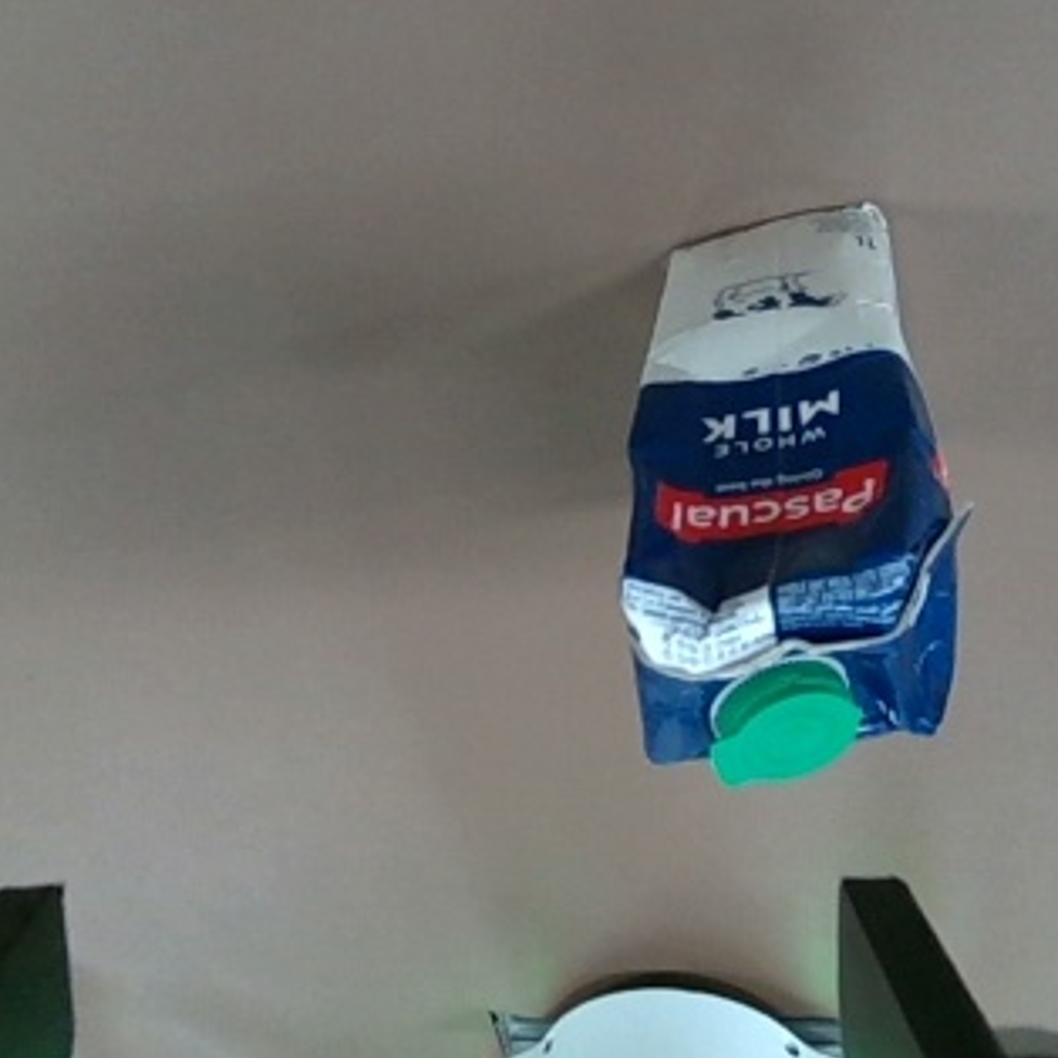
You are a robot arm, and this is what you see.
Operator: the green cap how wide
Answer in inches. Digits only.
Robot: 1.3
